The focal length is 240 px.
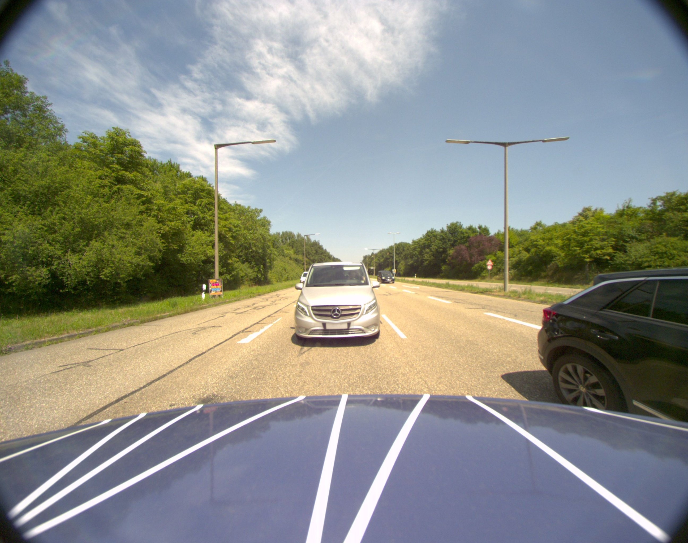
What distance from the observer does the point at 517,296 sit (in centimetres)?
1286

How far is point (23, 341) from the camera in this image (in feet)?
18.4

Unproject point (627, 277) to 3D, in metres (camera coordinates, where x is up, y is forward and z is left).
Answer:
(-0.31, 21.19, -24.71)

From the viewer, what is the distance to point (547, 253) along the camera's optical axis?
2845 centimetres

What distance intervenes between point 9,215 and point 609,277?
39.1 m

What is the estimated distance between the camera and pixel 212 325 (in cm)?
800

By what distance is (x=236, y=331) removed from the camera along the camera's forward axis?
7.16 metres

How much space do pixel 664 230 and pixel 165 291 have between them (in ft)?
129

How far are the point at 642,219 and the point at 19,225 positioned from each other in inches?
1703

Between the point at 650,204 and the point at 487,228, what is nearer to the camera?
the point at 650,204

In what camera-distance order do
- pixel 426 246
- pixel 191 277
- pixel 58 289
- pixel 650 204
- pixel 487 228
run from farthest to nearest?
pixel 426 246 → pixel 487 228 → pixel 650 204 → pixel 191 277 → pixel 58 289

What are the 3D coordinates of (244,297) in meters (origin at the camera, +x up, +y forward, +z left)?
(-1.52, 15.77, 6.62)

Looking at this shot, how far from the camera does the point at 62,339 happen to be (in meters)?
6.04

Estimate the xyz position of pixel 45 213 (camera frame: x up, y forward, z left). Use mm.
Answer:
(2277, 9089, 11283)

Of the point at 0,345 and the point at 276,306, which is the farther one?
the point at 276,306

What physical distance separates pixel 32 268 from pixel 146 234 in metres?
3.76

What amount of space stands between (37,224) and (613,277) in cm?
3843

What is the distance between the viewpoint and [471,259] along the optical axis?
45762 millimetres

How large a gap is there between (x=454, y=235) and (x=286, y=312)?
55.2 metres

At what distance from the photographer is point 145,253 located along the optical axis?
1186 centimetres

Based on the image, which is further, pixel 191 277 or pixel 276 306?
pixel 191 277

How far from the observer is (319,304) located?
5008mm

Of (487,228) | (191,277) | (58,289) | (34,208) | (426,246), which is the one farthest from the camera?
(426,246)
